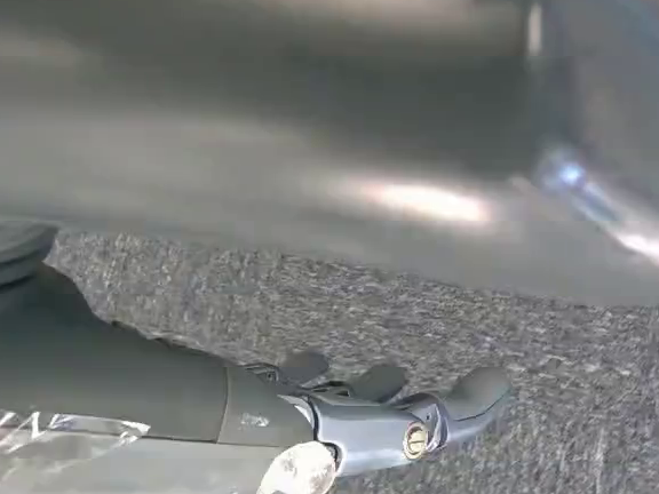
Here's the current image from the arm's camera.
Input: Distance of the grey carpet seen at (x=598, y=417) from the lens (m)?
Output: 0.473
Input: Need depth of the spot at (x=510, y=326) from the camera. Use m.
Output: 0.493
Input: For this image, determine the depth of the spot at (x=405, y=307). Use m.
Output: 0.515
